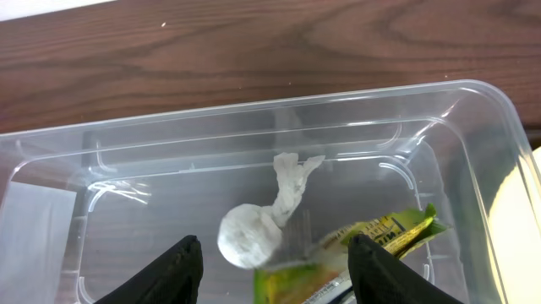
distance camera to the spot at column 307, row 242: 0.22 m
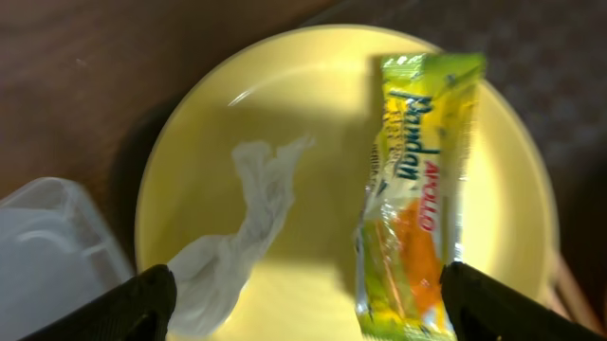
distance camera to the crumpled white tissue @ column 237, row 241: 0.14 m
